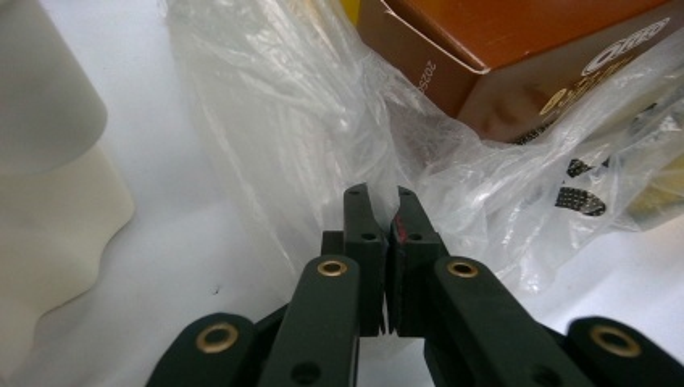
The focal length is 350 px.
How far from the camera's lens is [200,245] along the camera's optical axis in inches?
4.06

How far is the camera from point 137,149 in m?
0.12

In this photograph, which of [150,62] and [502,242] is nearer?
[502,242]

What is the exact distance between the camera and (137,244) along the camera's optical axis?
101 mm

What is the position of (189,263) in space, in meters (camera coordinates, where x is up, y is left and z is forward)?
(-0.020, 0.044, 0.100)

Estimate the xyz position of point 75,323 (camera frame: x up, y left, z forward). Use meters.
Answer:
(-0.033, 0.068, 0.088)

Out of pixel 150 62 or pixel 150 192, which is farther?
pixel 150 62

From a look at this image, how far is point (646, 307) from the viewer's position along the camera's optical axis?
0.10 metres

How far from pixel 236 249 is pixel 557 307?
0.300 feet

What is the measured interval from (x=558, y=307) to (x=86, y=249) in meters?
0.13

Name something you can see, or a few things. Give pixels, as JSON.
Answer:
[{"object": "film", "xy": [323, 121]}]

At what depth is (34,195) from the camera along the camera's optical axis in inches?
2.57

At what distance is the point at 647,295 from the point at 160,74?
0.18 meters

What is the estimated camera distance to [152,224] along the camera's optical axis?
10.4cm

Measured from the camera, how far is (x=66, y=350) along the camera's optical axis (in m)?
0.09

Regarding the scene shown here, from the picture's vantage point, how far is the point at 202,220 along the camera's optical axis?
107mm

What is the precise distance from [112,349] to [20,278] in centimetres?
2.7

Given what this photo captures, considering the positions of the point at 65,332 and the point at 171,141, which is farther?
the point at 171,141
